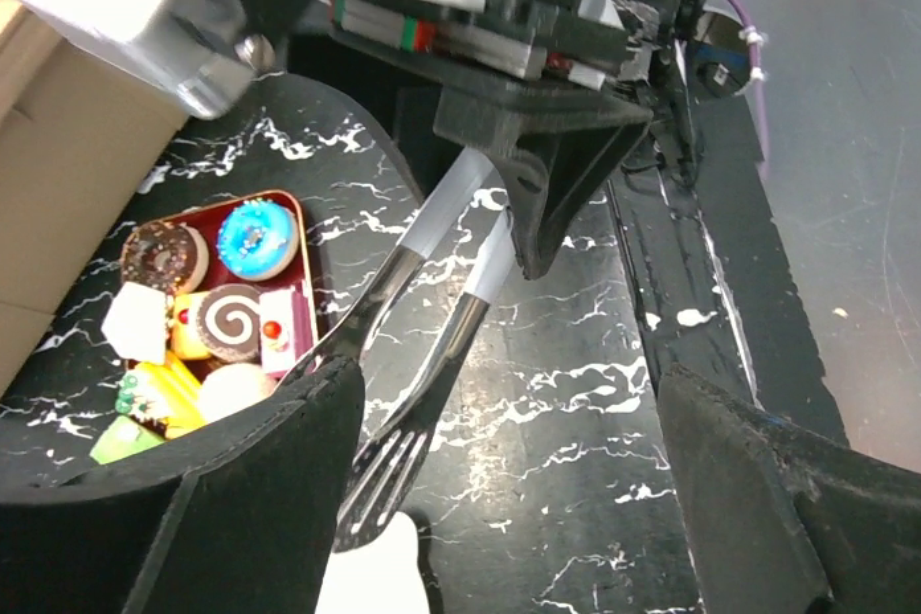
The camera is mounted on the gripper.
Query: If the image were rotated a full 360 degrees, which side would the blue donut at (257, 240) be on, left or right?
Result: left
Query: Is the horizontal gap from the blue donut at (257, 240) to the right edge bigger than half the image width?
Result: yes
